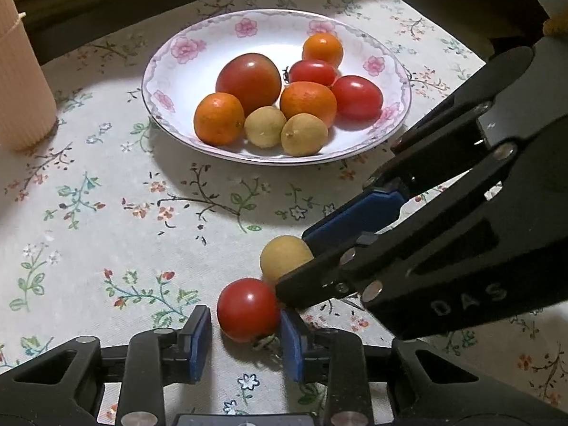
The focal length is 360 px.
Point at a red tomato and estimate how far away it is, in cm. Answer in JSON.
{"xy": [248, 307], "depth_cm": 14.6}
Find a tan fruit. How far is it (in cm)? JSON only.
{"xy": [304, 133], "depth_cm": 18.4}
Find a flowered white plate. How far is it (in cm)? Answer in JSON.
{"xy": [180, 75], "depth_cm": 24.1}
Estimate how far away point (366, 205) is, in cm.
14.8
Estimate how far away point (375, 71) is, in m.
0.234
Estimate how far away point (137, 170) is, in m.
0.217
